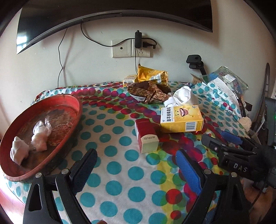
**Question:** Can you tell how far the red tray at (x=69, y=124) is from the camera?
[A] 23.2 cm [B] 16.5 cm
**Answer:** [A]

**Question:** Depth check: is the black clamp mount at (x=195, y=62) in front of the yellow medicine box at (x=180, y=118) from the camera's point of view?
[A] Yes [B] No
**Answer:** [B]

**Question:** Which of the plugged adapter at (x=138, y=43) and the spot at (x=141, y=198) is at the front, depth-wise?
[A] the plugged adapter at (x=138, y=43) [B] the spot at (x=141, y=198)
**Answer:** [B]

